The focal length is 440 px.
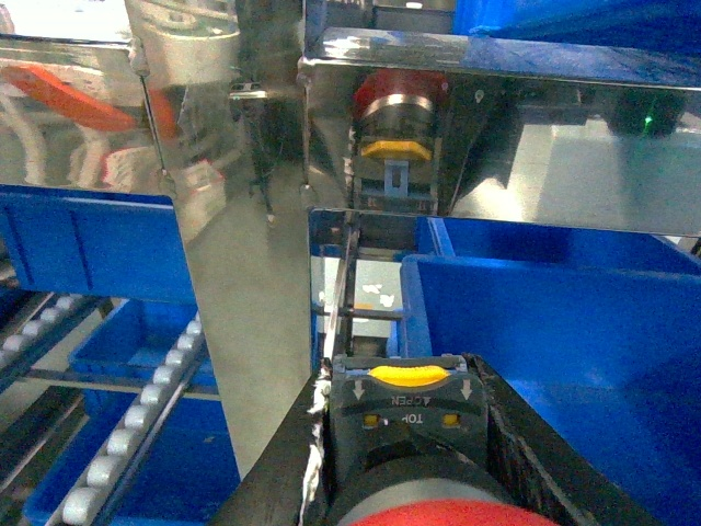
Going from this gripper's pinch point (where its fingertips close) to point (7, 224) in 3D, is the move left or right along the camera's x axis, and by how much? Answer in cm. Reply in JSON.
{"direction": "left", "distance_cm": 55.4}

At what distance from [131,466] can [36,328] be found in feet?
1.10

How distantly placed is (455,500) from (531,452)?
0.02m

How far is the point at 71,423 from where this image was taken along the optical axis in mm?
896

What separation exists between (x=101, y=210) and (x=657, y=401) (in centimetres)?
81.3

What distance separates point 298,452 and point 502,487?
33mm

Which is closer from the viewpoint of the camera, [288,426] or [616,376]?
[288,426]

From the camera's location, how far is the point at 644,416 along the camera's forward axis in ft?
1.78

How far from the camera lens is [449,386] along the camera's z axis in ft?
0.27

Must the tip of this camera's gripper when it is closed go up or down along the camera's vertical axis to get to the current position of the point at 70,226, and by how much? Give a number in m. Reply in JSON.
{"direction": "up", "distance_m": 0.095}

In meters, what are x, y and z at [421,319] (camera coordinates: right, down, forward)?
(0.056, 0.043, 0.408)

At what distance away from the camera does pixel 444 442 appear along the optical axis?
0.08 meters

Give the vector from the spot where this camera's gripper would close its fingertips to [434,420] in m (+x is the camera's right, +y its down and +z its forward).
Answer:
(0.004, 0.003, -0.023)

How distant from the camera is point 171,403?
553 millimetres

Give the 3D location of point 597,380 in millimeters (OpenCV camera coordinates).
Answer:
(313, 142, 578)

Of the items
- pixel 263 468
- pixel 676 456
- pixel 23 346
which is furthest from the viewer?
pixel 23 346

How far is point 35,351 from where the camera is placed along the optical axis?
63.4 centimetres

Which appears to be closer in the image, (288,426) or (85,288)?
(288,426)

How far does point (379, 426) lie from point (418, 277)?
0.41 m

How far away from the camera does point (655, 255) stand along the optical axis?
0.67 meters

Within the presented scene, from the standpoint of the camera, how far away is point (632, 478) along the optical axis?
1.559 ft

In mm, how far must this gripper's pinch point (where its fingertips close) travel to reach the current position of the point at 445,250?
487

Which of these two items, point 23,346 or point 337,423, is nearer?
point 337,423

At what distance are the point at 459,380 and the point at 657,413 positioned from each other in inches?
23.40

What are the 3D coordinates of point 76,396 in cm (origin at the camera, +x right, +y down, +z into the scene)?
(-60.8, 26.3, 93.8)

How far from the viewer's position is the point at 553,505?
0.06 meters

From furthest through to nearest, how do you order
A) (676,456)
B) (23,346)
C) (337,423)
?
(23,346)
(676,456)
(337,423)
